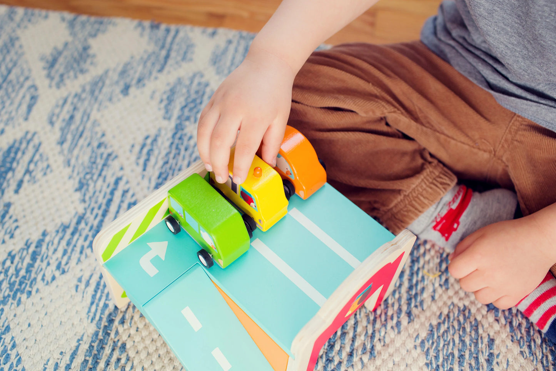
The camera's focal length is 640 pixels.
<question>The wooden toy garage near [256, 282] is how far from the orange toy car near [299, 165]?</question>
<answer>approximately 9.9 cm</answer>
<question>What distance separates the point at [443, 136] from the camera?</question>
<answer>approximately 56.6 cm</answer>
<question>Distance between the point at [65, 64] and the yellow toy car near [256, 193] please</question>
<answer>approximately 36.9 cm</answer>
<question>Give the depth of the yellow toy car near [256, 193] relative to the camera.</question>
<answer>approximately 47.3 cm</answer>
<question>Which has more distance from the camera: the point at [65, 64] or the orange toy car near [299, 165]?</question>
<answer>the point at [65, 64]</answer>
<question>I'd like the distance from the camera to the wooden toy garage.</question>
<answer>approximately 46.8 cm</answer>
<question>The point at [319, 139] or the green toy bus, which one's closer?</question>
<answer>the green toy bus</answer>
